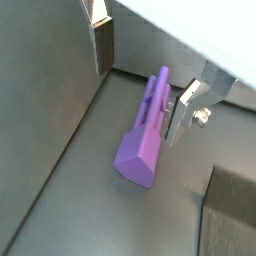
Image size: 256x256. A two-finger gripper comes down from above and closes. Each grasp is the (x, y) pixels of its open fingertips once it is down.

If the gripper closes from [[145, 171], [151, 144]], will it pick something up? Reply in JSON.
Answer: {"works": false, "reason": "too_narrow"}

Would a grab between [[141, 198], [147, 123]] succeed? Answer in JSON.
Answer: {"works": true}

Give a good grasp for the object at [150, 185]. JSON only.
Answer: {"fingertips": [[130, 196], [152, 123]]}

